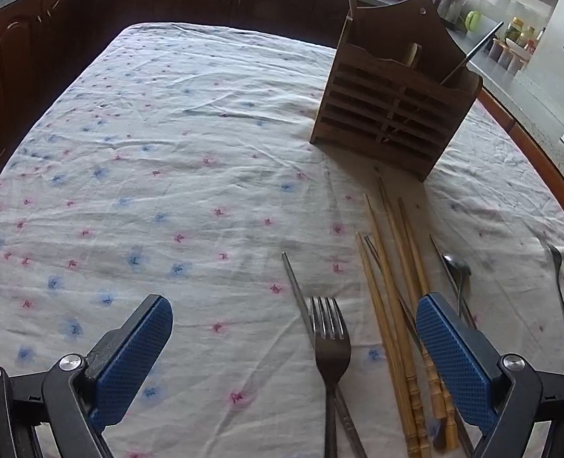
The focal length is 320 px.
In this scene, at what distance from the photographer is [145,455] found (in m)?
0.131

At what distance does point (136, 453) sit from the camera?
13.0cm

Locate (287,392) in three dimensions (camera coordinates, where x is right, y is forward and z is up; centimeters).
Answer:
(0.3, 17.4, -9.8)

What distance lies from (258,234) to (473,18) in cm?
145.3

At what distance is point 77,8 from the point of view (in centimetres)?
95.1

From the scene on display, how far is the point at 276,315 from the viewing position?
0.206m

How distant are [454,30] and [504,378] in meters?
1.652

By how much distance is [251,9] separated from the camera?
115.3cm

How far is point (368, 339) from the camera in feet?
0.683

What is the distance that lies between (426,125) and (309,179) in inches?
5.38

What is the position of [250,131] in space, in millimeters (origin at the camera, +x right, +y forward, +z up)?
(-34, 325, 102)

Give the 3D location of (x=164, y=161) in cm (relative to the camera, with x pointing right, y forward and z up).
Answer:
(-10.5, 27.0, 5.9)

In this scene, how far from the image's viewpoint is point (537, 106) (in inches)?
26.62

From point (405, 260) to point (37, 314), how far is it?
280mm

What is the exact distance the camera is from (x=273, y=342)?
194 mm

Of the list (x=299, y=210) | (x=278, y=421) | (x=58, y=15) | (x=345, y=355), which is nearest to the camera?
(x=278, y=421)

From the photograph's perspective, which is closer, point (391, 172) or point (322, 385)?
point (322, 385)

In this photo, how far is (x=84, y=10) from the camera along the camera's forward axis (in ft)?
3.348

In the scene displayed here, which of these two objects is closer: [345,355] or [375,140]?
[345,355]

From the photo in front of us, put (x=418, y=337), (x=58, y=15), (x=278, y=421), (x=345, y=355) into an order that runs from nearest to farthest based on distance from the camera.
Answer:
(x=278, y=421), (x=345, y=355), (x=418, y=337), (x=58, y=15)

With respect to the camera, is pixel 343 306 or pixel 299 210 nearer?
pixel 343 306

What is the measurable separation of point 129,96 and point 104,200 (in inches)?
6.54

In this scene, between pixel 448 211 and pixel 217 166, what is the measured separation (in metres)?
0.245
